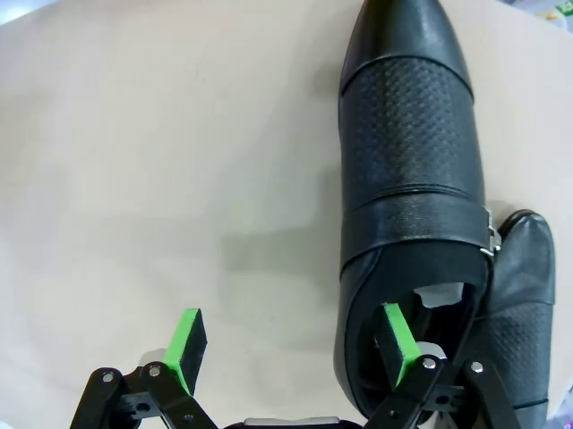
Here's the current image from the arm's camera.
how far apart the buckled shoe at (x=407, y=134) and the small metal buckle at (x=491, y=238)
~6.4cm
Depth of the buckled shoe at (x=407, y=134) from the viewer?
I'd estimate 14.0cm.
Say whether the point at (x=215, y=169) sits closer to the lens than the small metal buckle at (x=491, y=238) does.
No
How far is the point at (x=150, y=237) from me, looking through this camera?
Its depth is about 22.3cm.
